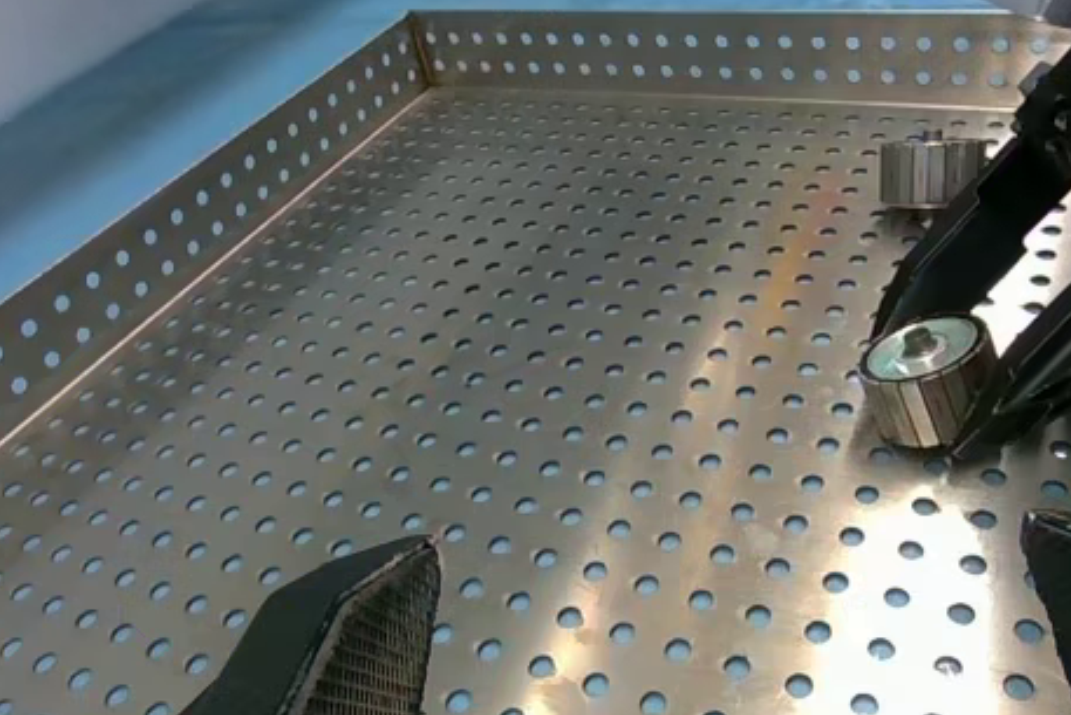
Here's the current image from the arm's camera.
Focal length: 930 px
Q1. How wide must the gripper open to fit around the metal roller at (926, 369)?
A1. 3.4 cm

